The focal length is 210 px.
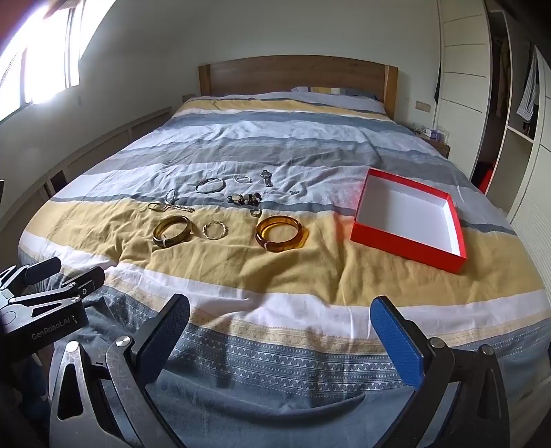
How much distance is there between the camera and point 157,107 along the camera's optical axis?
1.64 meters

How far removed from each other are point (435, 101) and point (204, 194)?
89.02 inches

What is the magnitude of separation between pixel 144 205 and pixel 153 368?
44.6cm

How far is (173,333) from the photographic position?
0.08 m

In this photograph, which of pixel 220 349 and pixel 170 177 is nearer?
pixel 220 349

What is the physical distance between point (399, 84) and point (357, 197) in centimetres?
187.3

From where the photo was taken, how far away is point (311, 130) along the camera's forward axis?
822mm

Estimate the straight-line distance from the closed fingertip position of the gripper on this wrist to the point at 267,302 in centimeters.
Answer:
13.1

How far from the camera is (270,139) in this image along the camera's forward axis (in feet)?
2.35

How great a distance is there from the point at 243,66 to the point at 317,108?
2.988ft

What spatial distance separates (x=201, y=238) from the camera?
0.33 metres

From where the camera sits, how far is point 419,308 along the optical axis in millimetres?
222

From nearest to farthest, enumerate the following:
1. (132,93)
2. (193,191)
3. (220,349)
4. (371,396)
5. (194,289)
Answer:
(371,396)
(220,349)
(194,289)
(193,191)
(132,93)

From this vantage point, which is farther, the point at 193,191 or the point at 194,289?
the point at 193,191

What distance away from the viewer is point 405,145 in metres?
0.71

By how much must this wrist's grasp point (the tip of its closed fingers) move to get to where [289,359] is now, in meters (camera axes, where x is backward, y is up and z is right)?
(-0.063, -0.091, 0.008)

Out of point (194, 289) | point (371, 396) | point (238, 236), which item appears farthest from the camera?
point (238, 236)

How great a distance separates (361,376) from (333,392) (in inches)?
1.30

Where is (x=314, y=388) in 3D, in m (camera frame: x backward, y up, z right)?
(-0.170, -0.152, 0.034)

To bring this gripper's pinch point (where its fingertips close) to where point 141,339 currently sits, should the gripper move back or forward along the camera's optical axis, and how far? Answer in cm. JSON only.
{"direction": "back", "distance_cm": 6.7}

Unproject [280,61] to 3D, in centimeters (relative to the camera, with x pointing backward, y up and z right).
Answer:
(-141.2, 152.1, 0.5)

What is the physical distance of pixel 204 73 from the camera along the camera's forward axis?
1523mm

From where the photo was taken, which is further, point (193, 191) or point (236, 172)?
point (236, 172)

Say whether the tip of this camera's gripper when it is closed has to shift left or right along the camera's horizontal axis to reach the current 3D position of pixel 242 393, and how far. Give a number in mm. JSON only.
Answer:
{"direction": "left", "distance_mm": 39}

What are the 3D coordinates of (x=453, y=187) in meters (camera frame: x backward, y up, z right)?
(-0.452, 0.138, 0.498)

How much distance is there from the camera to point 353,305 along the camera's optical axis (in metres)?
0.24

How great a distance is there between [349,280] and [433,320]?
5.19 inches
